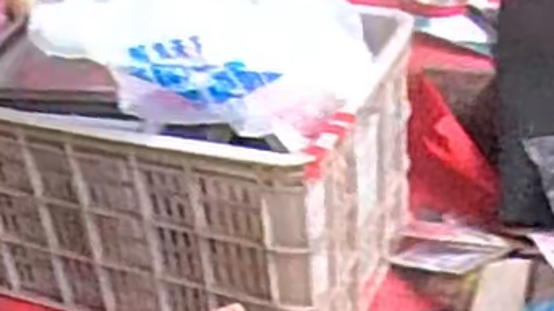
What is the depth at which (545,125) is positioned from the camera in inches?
51.47

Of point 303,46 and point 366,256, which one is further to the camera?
point 366,256

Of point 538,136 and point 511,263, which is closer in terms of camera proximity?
point 511,263

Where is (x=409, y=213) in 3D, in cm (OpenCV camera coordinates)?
(17.8, 7.7, 135.8)

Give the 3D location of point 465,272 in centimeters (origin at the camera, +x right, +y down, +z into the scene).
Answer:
(22.8, 14.2, 122.8)

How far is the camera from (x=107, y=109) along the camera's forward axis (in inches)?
42.99

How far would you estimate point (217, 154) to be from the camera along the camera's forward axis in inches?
40.13

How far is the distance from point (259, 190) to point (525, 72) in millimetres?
502

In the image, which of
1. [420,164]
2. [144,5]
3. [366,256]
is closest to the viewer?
[144,5]

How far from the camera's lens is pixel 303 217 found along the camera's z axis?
1.037 metres

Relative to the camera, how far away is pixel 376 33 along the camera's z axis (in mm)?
1187

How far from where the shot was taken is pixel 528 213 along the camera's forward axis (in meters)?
1.254

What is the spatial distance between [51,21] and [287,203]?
0.301 m

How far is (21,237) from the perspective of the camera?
4.093 feet

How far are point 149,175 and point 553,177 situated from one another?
0.511 metres

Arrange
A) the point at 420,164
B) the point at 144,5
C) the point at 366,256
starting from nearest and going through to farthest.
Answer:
1. the point at 144,5
2. the point at 366,256
3. the point at 420,164

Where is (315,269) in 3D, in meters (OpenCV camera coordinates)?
(0.041, 0.123, 1.084)

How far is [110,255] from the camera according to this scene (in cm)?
118.5

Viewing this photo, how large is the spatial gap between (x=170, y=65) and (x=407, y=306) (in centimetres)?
47.0

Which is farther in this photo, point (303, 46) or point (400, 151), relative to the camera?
point (400, 151)

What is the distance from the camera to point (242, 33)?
3.542ft

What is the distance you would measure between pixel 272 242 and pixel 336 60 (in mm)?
219

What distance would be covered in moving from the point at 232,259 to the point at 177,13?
27.5 centimetres
